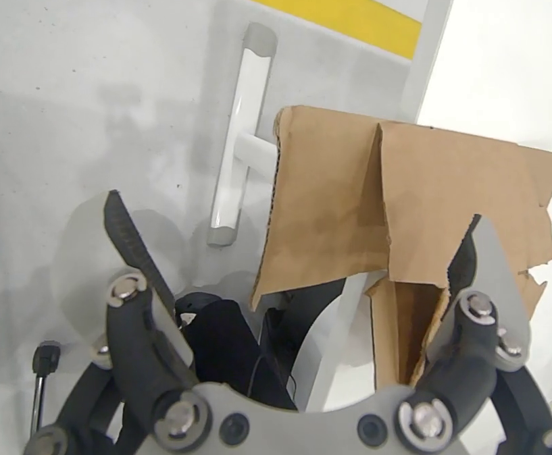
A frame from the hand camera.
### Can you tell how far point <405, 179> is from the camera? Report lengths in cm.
That's 13.9 cm.

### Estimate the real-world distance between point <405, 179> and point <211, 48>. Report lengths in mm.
About 646 mm, straight-line.

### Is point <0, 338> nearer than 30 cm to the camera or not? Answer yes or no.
No

